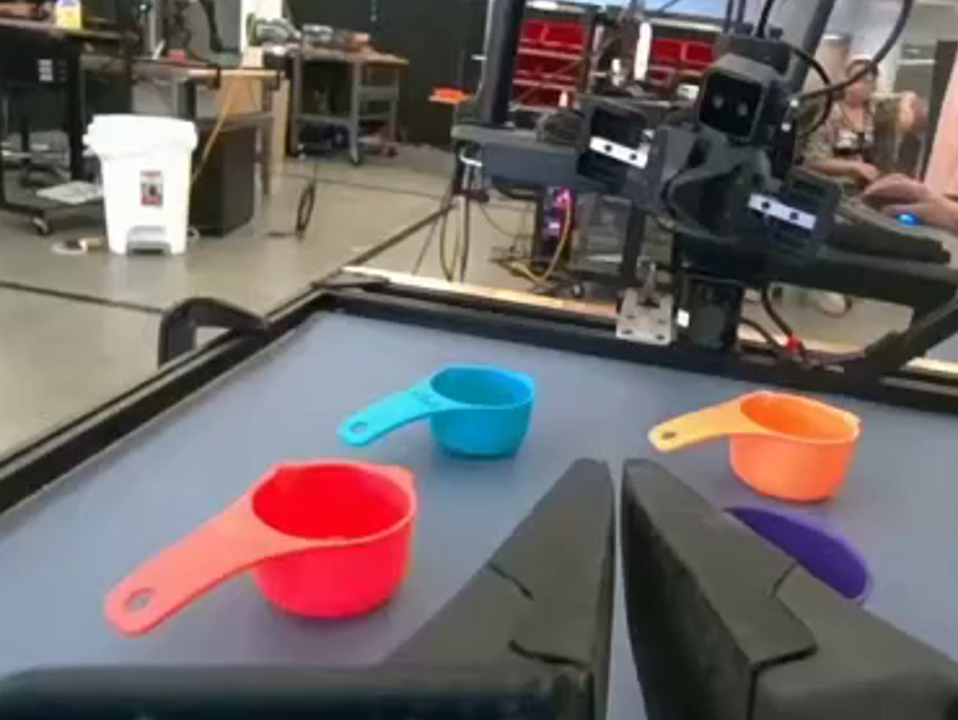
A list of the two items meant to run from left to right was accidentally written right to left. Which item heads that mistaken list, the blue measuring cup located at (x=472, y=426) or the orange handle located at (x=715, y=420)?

The orange handle.

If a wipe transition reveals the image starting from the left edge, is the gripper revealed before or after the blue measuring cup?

After.

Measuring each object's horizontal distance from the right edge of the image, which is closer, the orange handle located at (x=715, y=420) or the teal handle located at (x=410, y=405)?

The orange handle.

